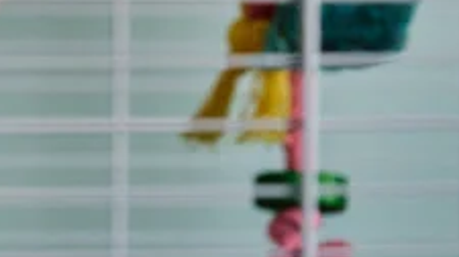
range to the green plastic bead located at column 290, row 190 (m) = 0.71
